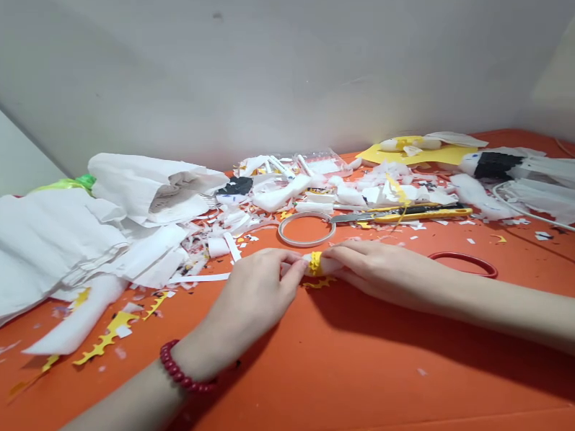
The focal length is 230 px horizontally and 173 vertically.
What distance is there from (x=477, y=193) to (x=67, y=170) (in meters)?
0.845

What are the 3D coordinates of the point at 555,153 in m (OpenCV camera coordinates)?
(0.478, -0.146, 0.388)

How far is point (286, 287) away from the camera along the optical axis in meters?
0.196

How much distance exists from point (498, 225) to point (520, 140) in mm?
337

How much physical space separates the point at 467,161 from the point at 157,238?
1.655ft

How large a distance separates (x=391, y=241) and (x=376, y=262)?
0.419ft

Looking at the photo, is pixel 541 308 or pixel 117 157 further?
pixel 117 157

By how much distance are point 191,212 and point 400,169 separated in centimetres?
39.7

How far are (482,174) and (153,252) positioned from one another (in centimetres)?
50.6

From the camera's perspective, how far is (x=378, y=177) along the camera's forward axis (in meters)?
0.419

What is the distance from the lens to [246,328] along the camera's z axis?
0.154 m

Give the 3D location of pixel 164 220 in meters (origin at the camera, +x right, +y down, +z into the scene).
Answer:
(-0.194, 0.011, 0.364)

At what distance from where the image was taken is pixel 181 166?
0.361m

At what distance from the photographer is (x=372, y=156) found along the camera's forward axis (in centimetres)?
49.1

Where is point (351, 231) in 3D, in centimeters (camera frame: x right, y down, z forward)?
(9.1, 3.0, 32.0)

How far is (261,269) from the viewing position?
0.603 feet

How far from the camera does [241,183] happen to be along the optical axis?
0.455m

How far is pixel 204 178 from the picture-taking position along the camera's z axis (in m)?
0.453

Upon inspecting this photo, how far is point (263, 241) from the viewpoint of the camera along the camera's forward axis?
1.092 ft
